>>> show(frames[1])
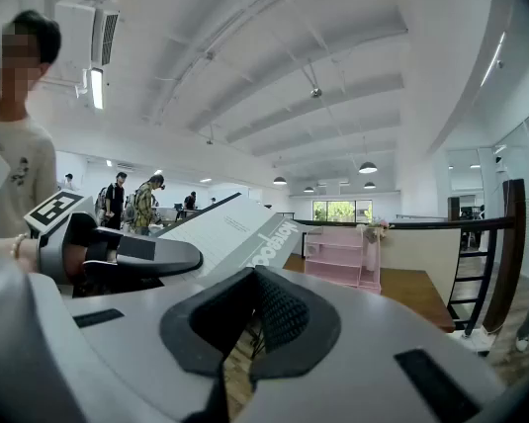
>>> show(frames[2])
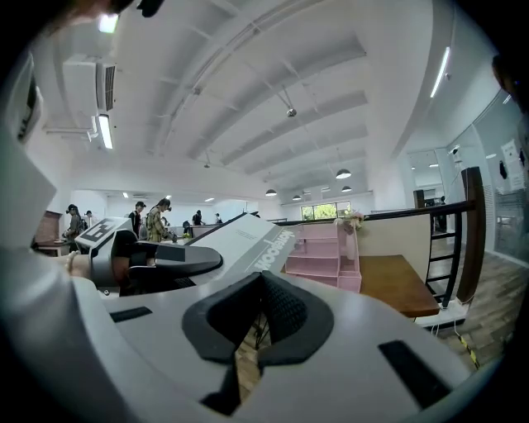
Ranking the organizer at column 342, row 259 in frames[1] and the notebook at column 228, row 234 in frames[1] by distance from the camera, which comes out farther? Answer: The organizer is deeper.
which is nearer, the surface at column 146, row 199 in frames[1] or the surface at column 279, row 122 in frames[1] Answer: The surface at column 146, row 199 in frames[1] is closest.
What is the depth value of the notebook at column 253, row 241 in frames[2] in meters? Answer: About 0.20 m.
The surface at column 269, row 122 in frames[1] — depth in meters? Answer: Roughly 3.82 m from the viewpoint.
